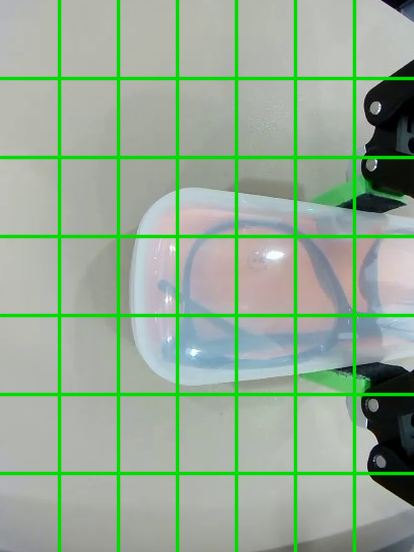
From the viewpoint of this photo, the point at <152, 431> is 13 cm away.
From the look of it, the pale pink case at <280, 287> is 11 cm from the camera.
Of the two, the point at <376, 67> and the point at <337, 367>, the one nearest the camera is the point at <337, 367>.
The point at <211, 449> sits 14 cm from the camera.
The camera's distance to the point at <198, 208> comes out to 11 cm.
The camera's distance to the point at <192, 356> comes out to 11 cm.
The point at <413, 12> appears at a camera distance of 134 cm.
